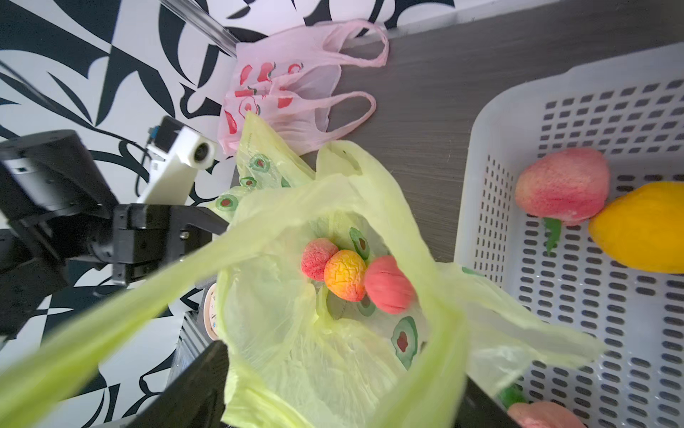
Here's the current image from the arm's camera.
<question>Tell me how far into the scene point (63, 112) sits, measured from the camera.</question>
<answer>Approximately 46.2 cm.</answer>
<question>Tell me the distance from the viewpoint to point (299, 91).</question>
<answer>It's roughly 50.2 cm from the lens.</answer>
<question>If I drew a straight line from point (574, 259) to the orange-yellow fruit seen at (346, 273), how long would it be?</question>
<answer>About 23.3 cm, straight-line.</answer>
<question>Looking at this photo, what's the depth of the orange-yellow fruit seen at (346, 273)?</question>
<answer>Depth: 28.8 cm.</answer>
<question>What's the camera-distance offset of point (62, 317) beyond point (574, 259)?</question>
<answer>About 28.4 cm further away.</answer>
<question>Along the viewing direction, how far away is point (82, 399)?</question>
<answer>Maybe 58.5 cm.</answer>
